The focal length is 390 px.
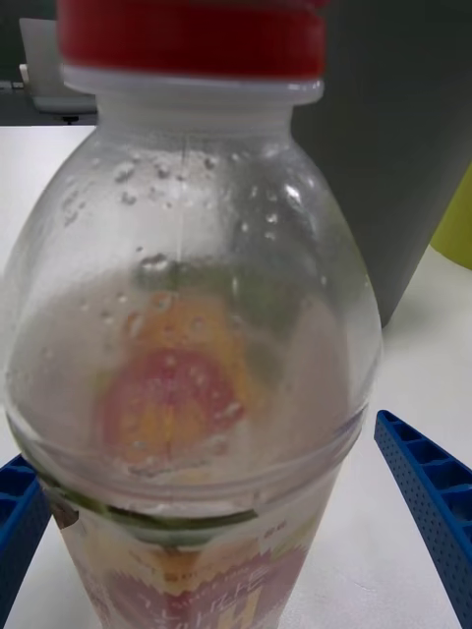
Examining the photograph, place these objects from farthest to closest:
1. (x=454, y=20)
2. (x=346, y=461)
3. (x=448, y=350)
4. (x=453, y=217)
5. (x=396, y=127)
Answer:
(x=453, y=217) > (x=448, y=350) > (x=346, y=461) > (x=396, y=127) > (x=454, y=20)

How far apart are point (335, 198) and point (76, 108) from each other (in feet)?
11.902

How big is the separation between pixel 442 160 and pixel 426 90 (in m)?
0.044

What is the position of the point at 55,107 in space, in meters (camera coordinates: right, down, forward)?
(-1.464, -1.711, 3.133)

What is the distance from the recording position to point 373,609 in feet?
0.533

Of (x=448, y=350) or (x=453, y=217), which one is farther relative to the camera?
(x=453, y=217)

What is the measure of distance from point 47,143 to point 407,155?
0.679 metres

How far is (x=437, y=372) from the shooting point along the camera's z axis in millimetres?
282

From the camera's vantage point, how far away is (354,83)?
0.185m

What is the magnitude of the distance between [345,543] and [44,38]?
3840 millimetres

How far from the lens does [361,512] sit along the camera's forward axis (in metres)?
0.195

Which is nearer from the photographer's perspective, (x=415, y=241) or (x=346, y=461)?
(x=346, y=461)

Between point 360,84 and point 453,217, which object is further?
point 453,217

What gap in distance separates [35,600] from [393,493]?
17.5 cm

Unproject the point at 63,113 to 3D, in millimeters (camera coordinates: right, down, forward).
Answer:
(-1419, -1686, 3179)

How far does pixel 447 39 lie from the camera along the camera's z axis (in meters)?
0.172

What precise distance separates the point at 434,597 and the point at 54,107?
381.9cm

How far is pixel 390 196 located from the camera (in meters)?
0.223

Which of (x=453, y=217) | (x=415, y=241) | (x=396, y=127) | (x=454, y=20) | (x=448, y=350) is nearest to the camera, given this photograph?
(x=454, y=20)

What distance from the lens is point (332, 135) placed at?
0.203m

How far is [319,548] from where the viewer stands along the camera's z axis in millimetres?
181

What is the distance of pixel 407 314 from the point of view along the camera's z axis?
1.115 ft

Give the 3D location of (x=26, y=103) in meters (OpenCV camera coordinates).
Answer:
(-1.868, -1.910, 3.430)
